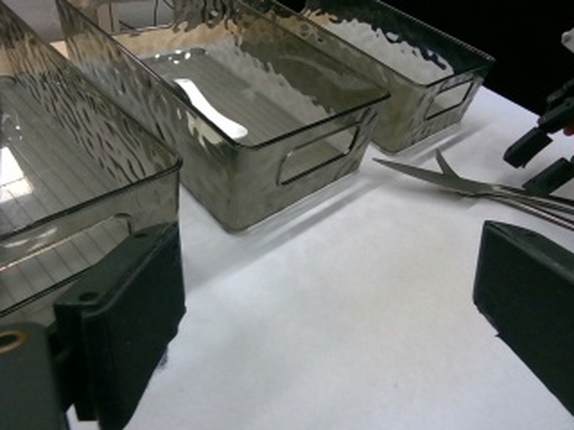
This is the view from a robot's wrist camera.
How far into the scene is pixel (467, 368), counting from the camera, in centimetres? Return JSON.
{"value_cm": 23.5}
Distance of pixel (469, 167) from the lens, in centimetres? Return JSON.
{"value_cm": 39.6}
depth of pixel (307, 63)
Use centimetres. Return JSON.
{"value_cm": 35.7}
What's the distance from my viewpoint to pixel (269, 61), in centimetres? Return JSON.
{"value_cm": 39.2}
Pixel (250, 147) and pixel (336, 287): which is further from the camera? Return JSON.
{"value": "pixel (336, 287)"}
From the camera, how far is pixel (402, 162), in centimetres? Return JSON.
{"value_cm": 38.1}
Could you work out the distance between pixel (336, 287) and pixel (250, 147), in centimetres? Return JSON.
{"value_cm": 10.9}
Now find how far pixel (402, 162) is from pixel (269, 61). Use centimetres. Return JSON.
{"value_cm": 16.7}
